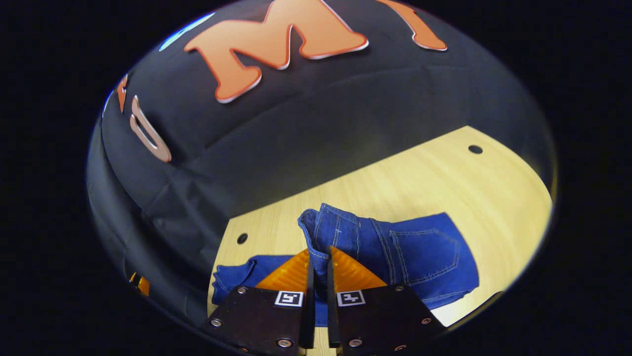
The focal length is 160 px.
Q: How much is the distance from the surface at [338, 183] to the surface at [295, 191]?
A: about 13.7 cm
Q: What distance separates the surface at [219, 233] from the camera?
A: about 55.5 cm
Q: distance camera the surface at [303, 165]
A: about 42.3 cm
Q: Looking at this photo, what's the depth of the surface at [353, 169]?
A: about 46.1 cm
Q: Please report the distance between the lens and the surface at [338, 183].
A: about 45.9 cm
